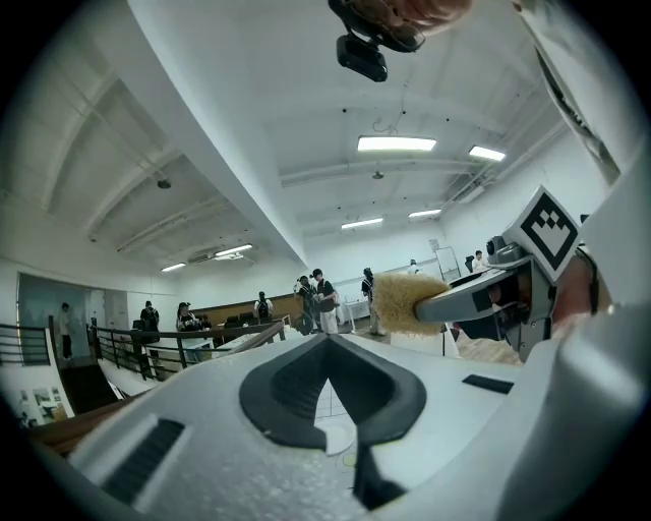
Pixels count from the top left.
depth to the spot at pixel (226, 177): 94 centimeters.
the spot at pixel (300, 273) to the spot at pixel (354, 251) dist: 204 centimeters.
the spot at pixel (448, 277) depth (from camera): 486 centimeters.
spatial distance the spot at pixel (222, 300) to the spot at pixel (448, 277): 843 centimeters.
